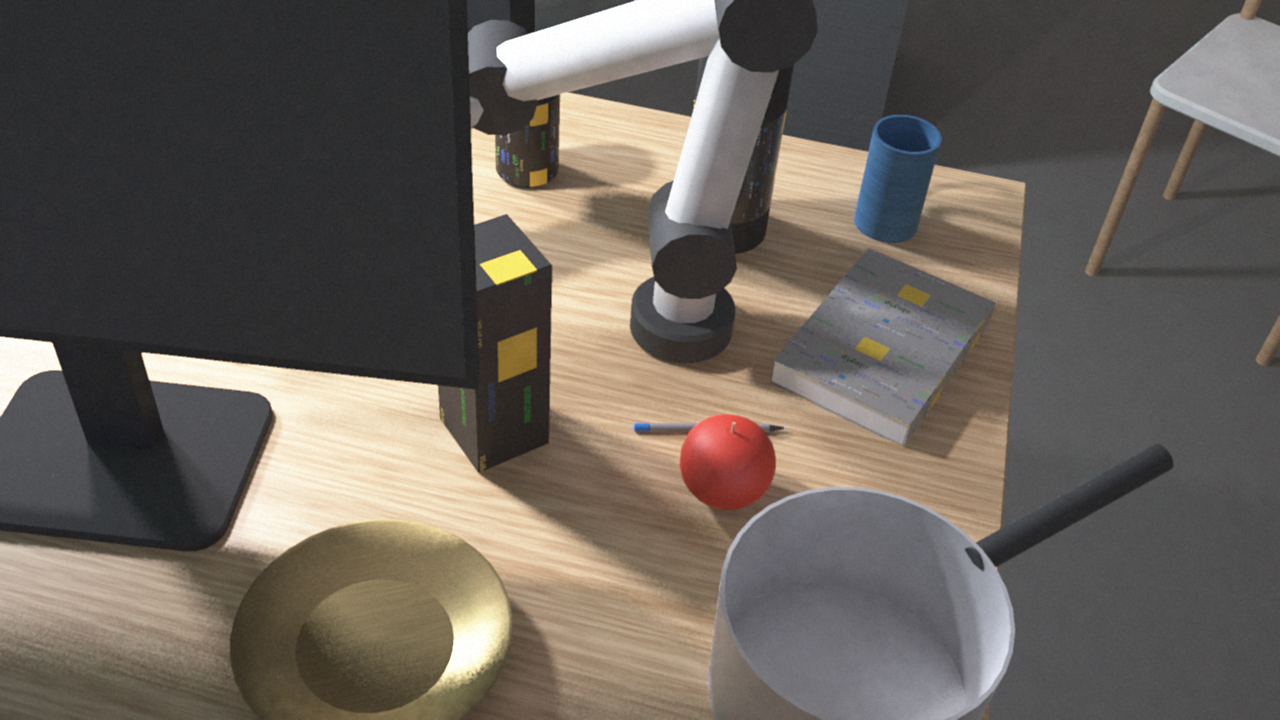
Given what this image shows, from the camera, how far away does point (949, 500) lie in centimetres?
110.2

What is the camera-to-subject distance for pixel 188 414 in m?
1.10

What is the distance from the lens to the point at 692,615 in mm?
1003

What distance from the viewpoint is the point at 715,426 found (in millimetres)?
1049

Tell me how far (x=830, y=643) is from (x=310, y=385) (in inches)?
19.85

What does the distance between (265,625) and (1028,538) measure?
1.826ft

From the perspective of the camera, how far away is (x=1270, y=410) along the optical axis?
2502mm

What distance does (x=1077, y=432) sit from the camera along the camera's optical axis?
7.964 ft

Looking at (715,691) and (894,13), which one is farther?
(894,13)

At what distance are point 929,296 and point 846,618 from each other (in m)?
0.37

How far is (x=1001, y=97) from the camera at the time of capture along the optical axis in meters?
3.24

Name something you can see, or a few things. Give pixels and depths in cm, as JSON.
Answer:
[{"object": "plate", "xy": [372, 627], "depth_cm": 97.3}, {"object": "box", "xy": [506, 351], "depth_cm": 101.2}]

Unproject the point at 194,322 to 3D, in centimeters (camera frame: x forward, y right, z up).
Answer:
(95.2, -32.6, 2.7)

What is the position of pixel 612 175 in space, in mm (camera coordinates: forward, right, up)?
(1401, -30, 199)

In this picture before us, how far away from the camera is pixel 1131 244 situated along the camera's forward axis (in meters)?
2.85

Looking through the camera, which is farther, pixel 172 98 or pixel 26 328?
pixel 26 328

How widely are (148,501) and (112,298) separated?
183 millimetres

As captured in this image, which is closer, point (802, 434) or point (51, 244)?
point (51, 244)
